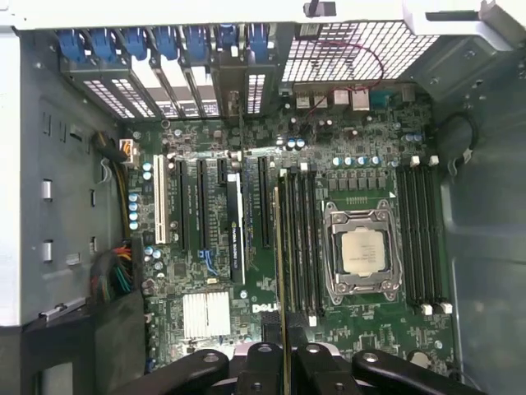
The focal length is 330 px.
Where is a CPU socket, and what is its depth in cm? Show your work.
Position in the image: (360, 250)
Edge pixels: (358, 211), (364, 293)
Apparent size = √((364 - 358)² + (293 - 211)²) = 82 px
True size ≈ 8.2 cm
Distance = focal length · true size / apparent size = 330 · 8.2 / 82 = 33.0 cm
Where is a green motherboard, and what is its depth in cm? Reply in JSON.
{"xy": [205, 150], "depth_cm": 33.2}
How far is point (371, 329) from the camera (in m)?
0.33
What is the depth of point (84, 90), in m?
0.25
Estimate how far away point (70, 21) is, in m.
0.18
